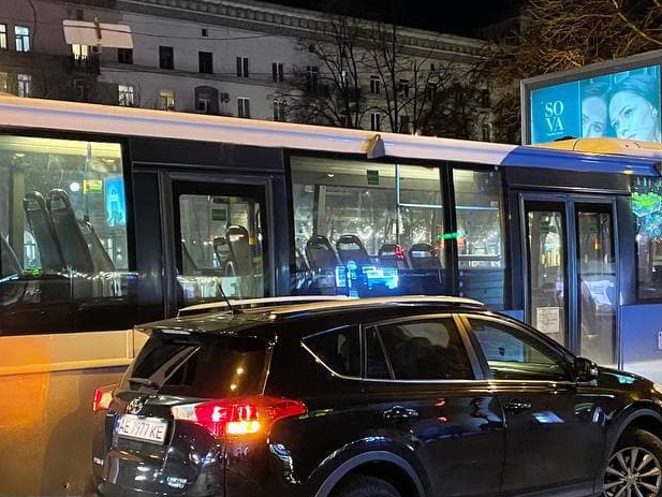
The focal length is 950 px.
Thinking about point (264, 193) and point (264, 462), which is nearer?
point (264, 462)

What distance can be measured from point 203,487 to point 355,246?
3826mm

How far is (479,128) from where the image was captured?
45.5 m

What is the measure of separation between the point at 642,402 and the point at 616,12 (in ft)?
55.7

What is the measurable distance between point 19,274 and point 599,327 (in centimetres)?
607

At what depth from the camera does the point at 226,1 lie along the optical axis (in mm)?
54328

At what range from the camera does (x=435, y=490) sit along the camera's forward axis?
18.5ft

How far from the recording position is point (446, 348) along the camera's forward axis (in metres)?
6.02

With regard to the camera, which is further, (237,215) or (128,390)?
(237,215)

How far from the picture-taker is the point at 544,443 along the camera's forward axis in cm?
620

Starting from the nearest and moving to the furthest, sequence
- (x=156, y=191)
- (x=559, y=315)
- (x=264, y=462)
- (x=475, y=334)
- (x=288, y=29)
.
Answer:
(x=264, y=462) < (x=475, y=334) < (x=156, y=191) < (x=559, y=315) < (x=288, y=29)

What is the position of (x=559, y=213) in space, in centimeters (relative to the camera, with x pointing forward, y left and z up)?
(990, -239, 37)

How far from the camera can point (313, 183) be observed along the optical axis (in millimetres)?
8239

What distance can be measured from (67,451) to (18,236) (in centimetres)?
154

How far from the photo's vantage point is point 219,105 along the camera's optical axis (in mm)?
56775

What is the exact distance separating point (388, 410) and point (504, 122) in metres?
23.4

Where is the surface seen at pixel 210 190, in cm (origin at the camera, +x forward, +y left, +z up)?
(767, 94, 45)

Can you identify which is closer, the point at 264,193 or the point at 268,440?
the point at 268,440

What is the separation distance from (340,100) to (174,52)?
9.93 meters

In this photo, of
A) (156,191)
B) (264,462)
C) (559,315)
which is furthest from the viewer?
(559,315)

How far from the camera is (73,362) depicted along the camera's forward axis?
22.4 ft

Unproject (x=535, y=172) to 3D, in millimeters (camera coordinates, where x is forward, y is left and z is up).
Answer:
(9755, -2104, 776)

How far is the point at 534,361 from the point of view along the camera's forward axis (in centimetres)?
665
